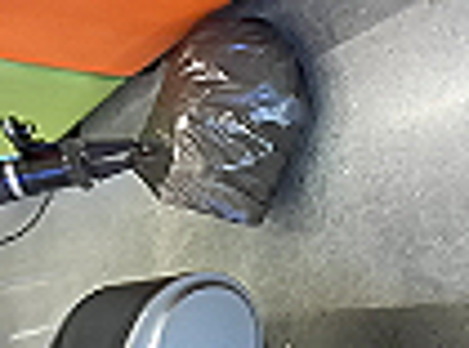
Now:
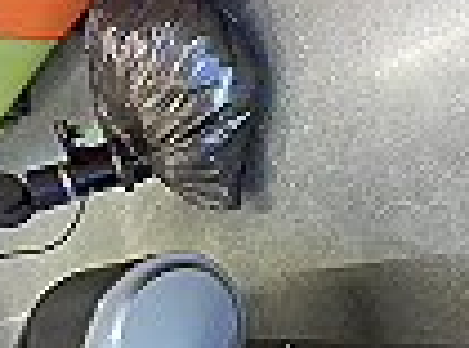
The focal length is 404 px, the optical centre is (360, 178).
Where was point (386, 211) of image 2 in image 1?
[415, 250]
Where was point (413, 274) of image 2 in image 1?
[435, 307]
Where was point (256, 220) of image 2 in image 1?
[291, 251]
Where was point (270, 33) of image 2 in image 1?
[322, 90]
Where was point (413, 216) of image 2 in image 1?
[439, 255]
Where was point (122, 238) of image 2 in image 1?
[154, 260]
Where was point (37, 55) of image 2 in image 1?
[102, 91]
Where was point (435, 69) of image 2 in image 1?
[466, 132]
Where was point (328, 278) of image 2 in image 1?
[355, 308]
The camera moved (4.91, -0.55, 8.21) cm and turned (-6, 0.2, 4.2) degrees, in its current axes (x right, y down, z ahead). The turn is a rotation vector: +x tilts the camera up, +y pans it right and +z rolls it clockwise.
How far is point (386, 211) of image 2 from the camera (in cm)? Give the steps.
Same point in image 1: (415, 250)
Lens distortion: small
Without the rotation = (415, 250) rotated by (6, -0.2, -4.2) degrees = (416, 203)
Shift in x = 416 − 386 = 30 px
Pixels from centre = 416 − 360 = 56 px
Depth = (focal length × move right − pixels from centre × move ahead) ÷ shift = (404 × 4.91 − 56 × 8.21) ÷ 30 = (1983.64 − 459.76) ÷ 30 = 1523.88 ÷ 30 = 50.8 cm
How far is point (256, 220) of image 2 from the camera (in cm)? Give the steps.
Same point in image 1: (291, 251)
Lens distortion: small
Without the rotation = (291, 251) rotated by (6, -0.2, -4.2) degrees = (294, 213)
Shift in x = 294 − 256 = 38 px
Pixels from centre = 294 − 360 = -66 px
Depth = (focal length × move right − pixels from centre × move ahead) ÷ shift = (404 × 4.91 − (-66) × 8.21) ÷ 38 = (1983.64 − (-541.86)) ÷ 38 = 2525.5 ÷ 38 = 66.5 cm
